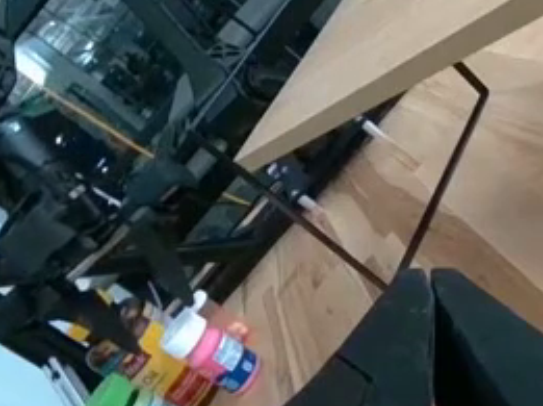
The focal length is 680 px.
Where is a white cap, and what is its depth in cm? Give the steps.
Pixel: (186, 332)
Edges: (170, 355), (196, 312)
Span in pixels = √((196 − 170)² + (355 − 312)²) = 50 px
Real span ≈ 4.0 cm
Distance from the camera = focal length × real span ÷ span in pixels = 680 × 4.0 ÷ 50 = 54.4 cm
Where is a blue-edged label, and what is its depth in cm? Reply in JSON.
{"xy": [231, 379], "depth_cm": 57.3}
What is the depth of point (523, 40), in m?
0.578
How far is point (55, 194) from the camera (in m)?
0.486
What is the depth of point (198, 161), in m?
0.567
